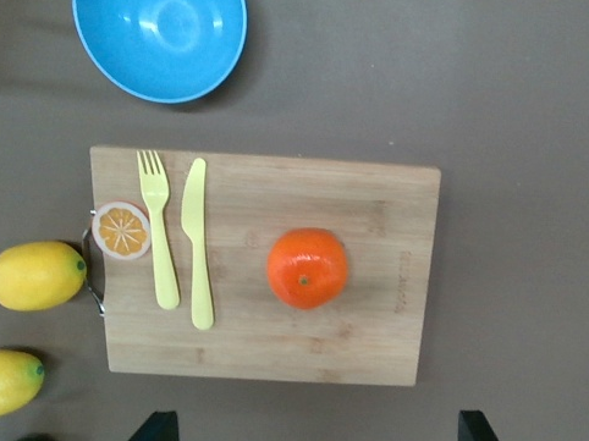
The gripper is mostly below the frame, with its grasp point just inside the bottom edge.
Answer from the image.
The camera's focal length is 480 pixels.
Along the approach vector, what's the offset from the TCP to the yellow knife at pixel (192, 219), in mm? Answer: 296 mm.
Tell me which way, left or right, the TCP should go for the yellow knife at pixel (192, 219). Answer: Left.
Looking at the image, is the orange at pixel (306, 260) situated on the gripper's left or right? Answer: Left.
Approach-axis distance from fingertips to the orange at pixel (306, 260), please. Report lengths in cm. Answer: 25.6 cm.
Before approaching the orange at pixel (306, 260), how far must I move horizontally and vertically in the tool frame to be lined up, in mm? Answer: Left: 28 mm / up: 24 mm.
